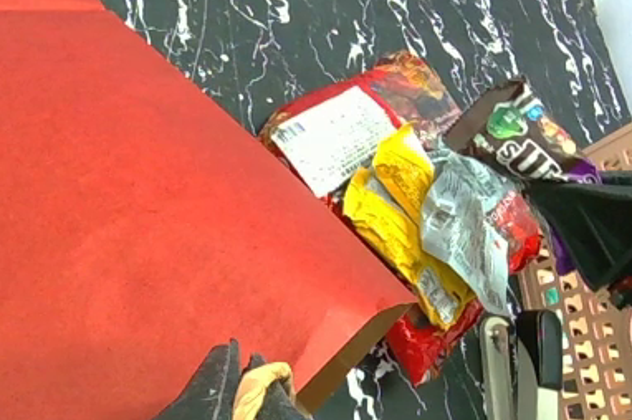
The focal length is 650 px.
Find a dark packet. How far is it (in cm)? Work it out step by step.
Location: (507, 131)
Opposite edges: (477, 102), (554, 179)
Apparent size = sqrt((554 - 477)^2 + (179 - 102)^2) = 109 px
Real size ≈ 6.8 cm
Distance from the camera = focal length * real size / apparent size = 650 * 6.8 / 109 = 40.6 cm
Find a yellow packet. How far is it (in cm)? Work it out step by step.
Location: (402, 167)
Opposite edges: (387, 138), (422, 202)
Apparent size = sqrt((422 - 387)^2 + (202 - 138)^2) = 73 px
Real size ≈ 5.0 cm
Distance from the camera = focal length * real size / apparent size = 650 * 5.0 / 73 = 44.5 cm
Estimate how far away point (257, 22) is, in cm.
54.7
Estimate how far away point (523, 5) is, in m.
0.786
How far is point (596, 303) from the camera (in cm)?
53.2
